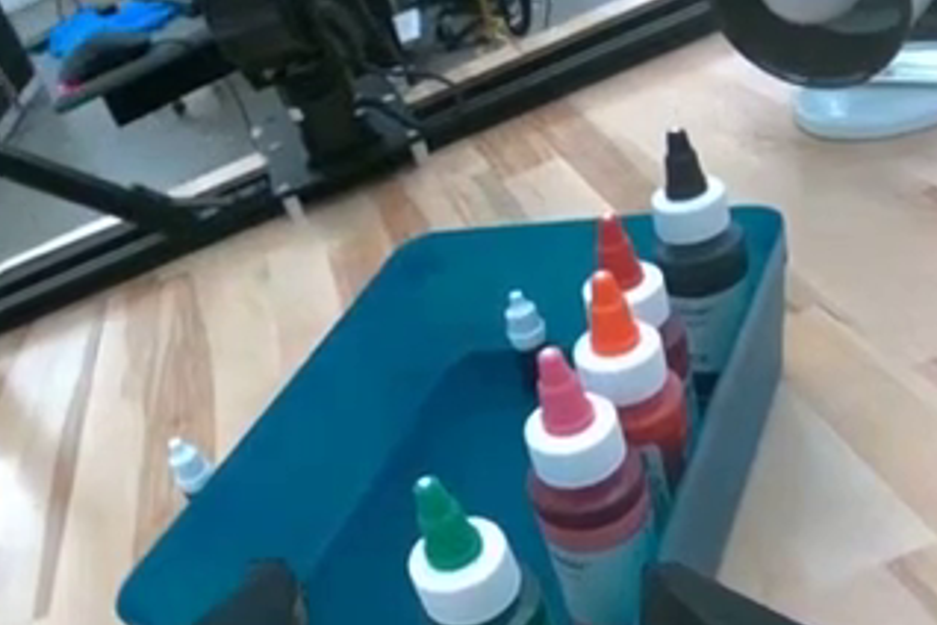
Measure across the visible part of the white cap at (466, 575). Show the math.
Actual size ≈ 2.7 cm
Edge pixels: (418, 598), (512, 554)
Apparent size = √((512 - 418)² + (598 - 554)²) = 104 px
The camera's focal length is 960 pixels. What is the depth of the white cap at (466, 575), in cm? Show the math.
Depth = focal length × actual size / apparent size = 960 × 2.7 / 104 = 24.9 cm
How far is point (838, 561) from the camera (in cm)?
32.9
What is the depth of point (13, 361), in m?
0.730
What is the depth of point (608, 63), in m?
0.754
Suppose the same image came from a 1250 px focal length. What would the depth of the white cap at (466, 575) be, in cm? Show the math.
Depth = focal length × actual size / apparent size = 1250 × 2.7 / 104 = 32.5 cm
